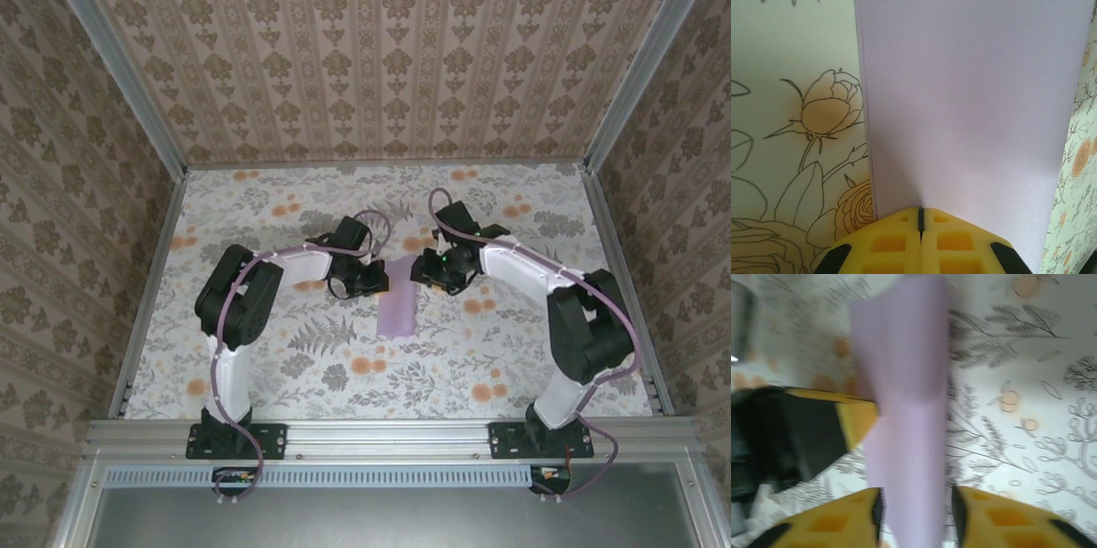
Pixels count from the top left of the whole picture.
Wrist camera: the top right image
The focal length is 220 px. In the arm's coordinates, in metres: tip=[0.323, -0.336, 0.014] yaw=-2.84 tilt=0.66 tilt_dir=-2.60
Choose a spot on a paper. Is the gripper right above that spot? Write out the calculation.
Paper: at (977, 114)
Where the gripper would land: (918, 217)
Gap right in the picture ≈ 0.031 m
Gap up in the picture ≈ 0.040 m
Picture right, in the arm's axes = (cos(yaw), sin(yaw)) = (cos(-2.84), sin(-2.84)) = (-0.955, -0.297)
Picture up, in the arm's axes = (-sin(yaw), cos(yaw)) = (0.297, -0.955)
Move = gap right × picture right + gap up × picture up = 0.031 × (-0.955, -0.297) + 0.040 × (0.297, -0.955) = (-0.018, -0.047) m
Goal = tip + move = (0.323, -0.336) + (-0.018, -0.047) = (0.305, -0.383) m
Distance to move = √((-0.018)² + (-0.047)²) = 0.050 m
Lined up (within 0.02 m)? 0.050 ≥ 0.02, so no
